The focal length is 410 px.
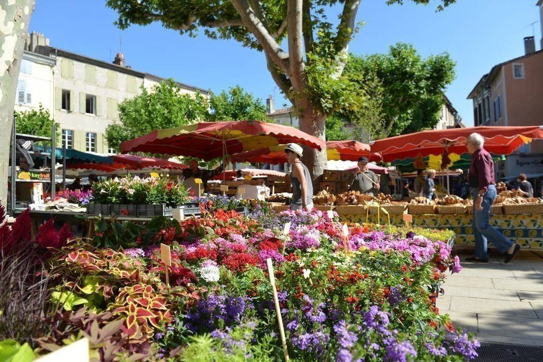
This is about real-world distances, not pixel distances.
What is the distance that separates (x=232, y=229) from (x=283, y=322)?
5.38 feet

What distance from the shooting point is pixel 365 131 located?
24.2m

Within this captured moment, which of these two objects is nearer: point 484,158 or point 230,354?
point 230,354

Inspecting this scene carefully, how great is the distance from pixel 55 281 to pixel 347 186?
7.18m

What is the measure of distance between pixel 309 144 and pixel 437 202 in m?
2.56

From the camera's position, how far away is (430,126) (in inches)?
1287

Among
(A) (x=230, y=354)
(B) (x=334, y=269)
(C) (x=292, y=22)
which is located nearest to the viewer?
(A) (x=230, y=354)

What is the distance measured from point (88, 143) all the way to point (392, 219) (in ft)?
110

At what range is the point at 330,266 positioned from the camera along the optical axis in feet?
8.17

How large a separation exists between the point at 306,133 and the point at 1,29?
245 inches

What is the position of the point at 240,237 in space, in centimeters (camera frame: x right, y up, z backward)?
(-25, -45, -326)

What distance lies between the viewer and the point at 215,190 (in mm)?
9539

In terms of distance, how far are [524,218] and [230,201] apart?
468 cm

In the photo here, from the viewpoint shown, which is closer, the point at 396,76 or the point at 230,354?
the point at 230,354

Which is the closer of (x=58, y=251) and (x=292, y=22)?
(x=58, y=251)

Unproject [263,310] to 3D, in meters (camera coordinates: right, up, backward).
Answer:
(-0.04, -0.70, -2.21)

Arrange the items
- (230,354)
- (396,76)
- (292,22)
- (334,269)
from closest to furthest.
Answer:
(230,354) < (334,269) < (292,22) < (396,76)

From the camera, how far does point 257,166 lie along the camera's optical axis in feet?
111

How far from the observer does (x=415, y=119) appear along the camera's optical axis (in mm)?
32156

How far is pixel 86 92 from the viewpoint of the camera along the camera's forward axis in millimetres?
34656

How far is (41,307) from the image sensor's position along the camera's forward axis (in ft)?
5.35

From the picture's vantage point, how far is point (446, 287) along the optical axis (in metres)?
4.97

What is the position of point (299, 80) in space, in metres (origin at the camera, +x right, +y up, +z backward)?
(0.61, 2.17, -8.86)
